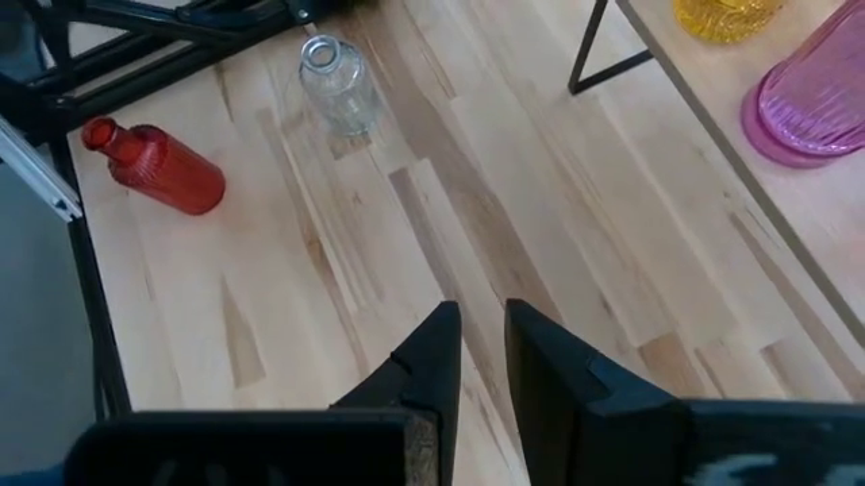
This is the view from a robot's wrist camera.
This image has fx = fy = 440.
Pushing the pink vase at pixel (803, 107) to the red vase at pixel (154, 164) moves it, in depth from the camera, farther
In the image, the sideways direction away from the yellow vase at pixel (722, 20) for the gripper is left.
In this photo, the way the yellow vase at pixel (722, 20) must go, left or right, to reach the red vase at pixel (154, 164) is left.
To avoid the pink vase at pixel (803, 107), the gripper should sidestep left.
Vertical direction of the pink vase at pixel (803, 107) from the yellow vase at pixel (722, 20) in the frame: down
